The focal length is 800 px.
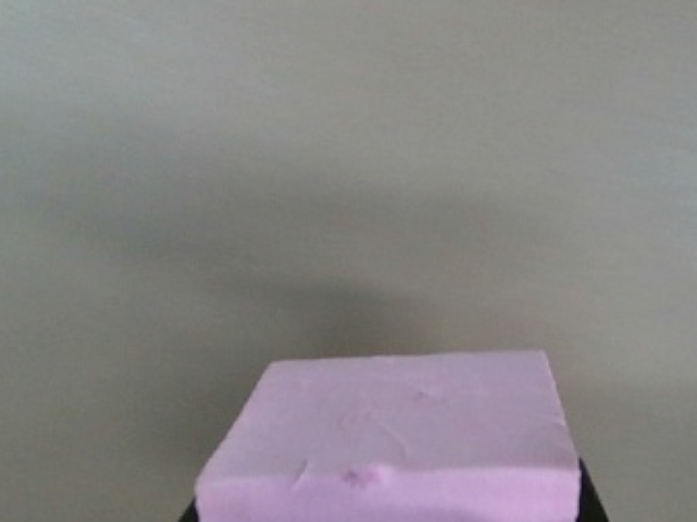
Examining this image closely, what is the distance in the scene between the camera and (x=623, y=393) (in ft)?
0.885

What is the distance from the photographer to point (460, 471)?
0.386ft

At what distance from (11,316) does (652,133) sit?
9.67 inches

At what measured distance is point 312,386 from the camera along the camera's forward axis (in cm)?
16.0

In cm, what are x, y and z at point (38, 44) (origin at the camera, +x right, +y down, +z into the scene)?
(-11.5, -8.2, 30.9)

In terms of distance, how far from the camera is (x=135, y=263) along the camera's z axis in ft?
1.009

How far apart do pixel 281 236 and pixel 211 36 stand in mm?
77

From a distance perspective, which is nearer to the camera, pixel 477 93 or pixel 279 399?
pixel 279 399

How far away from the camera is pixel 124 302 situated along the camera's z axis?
31.0cm

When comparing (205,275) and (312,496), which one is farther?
(205,275)

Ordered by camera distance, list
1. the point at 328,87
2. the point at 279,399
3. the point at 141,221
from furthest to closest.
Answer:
the point at 141,221 > the point at 328,87 > the point at 279,399

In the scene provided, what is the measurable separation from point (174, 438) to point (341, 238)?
97 mm

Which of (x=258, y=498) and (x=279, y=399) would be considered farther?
(x=279, y=399)

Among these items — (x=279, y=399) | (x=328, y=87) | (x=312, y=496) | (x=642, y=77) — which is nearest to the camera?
(x=312, y=496)

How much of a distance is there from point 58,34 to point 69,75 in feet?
0.053

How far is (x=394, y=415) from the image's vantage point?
0.141 meters

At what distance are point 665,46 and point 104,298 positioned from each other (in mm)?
222

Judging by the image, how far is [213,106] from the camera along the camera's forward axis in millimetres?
295

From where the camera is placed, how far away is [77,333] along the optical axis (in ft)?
1.034

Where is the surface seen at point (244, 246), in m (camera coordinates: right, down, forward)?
(-0.037, -0.006, 0.297)

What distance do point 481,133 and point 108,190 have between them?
140mm

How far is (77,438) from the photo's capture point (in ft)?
1.046

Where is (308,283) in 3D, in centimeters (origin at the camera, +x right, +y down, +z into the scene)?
(-1.4, 0.8, 29.3)
